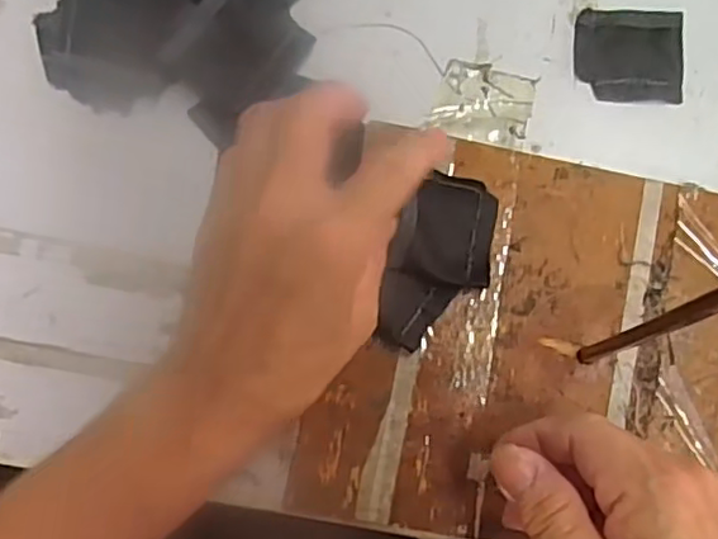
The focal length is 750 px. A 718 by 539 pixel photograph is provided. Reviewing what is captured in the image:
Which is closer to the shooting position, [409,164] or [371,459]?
[409,164]

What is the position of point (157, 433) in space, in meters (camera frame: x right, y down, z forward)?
(-0.065, 0.055, 0.265)

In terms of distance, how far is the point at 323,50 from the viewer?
0.372 metres

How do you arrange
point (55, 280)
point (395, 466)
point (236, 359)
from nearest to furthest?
point (236, 359), point (395, 466), point (55, 280)

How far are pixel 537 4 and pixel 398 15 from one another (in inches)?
2.76

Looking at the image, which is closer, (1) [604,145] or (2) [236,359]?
(2) [236,359]

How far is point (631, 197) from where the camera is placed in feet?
1.115

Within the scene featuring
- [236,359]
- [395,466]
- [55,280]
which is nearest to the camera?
[236,359]

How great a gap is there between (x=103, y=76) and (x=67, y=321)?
4.46 inches

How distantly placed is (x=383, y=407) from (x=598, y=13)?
0.221 meters

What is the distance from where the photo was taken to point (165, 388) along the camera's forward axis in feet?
0.888

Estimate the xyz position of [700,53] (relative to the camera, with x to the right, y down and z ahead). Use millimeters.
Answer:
(173, -110, 360)

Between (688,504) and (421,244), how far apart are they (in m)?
0.162

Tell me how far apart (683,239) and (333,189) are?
175mm

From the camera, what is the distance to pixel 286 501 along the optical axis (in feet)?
1.103

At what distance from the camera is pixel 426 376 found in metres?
0.335

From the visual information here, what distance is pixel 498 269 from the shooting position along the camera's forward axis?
0.340 m

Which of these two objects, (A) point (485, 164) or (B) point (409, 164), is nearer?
(B) point (409, 164)

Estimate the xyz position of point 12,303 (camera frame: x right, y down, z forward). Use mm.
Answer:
(-150, 16, 369)

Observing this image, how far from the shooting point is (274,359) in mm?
265

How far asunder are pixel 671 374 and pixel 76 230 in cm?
28.1

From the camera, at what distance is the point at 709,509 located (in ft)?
0.692

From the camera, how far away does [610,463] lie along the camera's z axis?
223 mm
